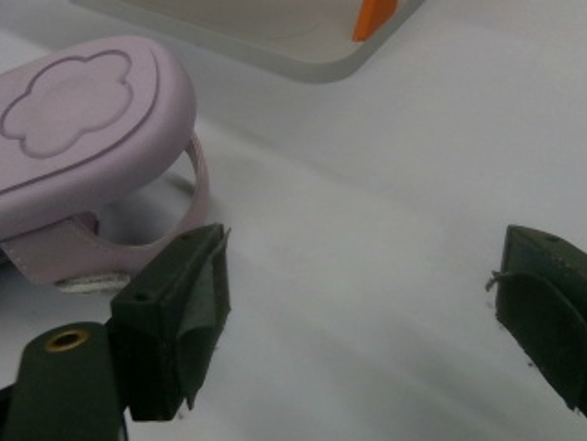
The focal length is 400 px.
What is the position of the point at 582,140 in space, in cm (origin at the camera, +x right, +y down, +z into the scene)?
(13.3, -3.7, 17.2)

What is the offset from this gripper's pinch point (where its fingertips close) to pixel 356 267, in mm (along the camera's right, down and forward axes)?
(6, 11, 36)

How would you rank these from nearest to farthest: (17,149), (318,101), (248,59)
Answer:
(17,149)
(318,101)
(248,59)

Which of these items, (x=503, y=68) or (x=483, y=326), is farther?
(x=503, y=68)

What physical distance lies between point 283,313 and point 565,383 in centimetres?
8.8

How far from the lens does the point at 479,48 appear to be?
8.73 inches

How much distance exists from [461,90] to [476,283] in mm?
112

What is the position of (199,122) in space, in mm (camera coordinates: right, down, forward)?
(-47, -50, 206)

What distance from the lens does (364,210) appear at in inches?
6.40

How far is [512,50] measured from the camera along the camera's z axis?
21.8 cm

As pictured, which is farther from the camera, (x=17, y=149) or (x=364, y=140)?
(x=364, y=140)

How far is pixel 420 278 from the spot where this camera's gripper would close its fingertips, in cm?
4.4

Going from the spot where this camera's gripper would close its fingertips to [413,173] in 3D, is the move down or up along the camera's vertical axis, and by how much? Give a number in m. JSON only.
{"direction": "up", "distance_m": 0.027}

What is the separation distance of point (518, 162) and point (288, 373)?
0.132 m

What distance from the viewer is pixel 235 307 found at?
0.144m

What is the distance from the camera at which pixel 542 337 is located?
7.9 centimetres

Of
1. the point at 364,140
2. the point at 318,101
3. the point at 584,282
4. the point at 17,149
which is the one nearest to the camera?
the point at 584,282

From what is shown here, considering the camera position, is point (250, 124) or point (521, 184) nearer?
point (521, 184)

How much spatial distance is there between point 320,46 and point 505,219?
0.450 ft

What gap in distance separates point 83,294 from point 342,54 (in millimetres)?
168

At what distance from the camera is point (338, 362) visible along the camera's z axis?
0.128 m

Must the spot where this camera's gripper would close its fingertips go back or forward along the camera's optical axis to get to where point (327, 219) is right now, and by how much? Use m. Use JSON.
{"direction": "forward", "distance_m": 0.050}

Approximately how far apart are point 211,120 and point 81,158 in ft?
0.354

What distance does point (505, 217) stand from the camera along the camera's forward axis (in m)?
0.153

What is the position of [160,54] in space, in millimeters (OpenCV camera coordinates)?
(-38, -47, 117)

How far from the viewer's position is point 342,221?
161mm

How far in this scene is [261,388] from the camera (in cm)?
12.7
